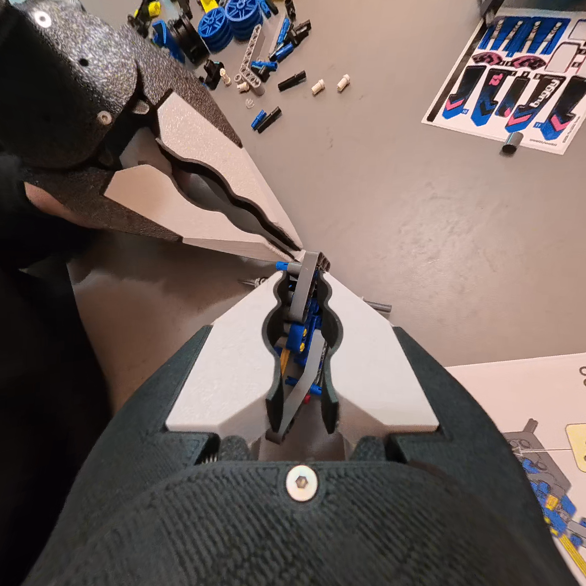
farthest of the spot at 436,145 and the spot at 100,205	the spot at 436,145
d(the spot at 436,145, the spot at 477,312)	107mm
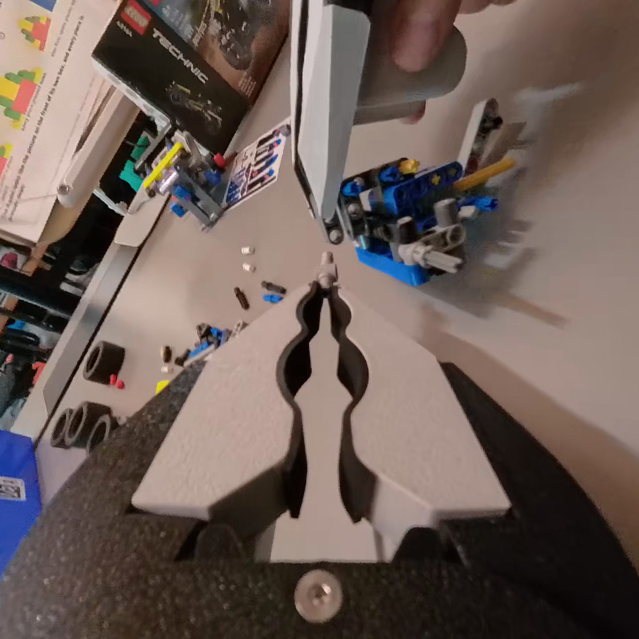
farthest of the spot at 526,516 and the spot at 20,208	the spot at 20,208
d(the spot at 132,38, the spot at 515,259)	394mm
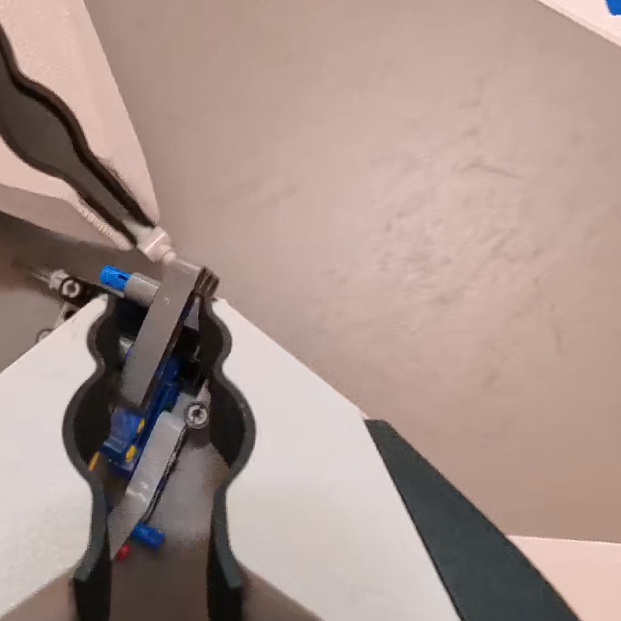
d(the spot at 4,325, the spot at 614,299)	175mm
